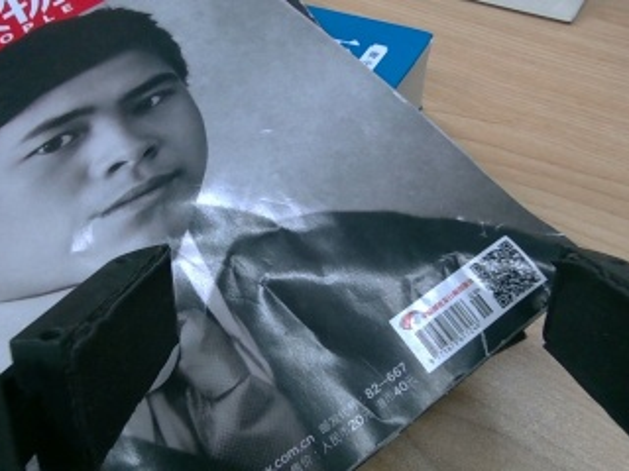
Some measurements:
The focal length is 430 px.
> i need the depth for the blue book at (x=378, y=46)
Answer in mm. Roughly is fine. Leave out the unit.
171
> Say whether the point at (x=170, y=71) is located less than 80 millimeters from the camera that shot this.
Nope
> What's the camera depth reading for the point at (x=18, y=103) in mm? Roughly is fine. Leave out the unit.
162
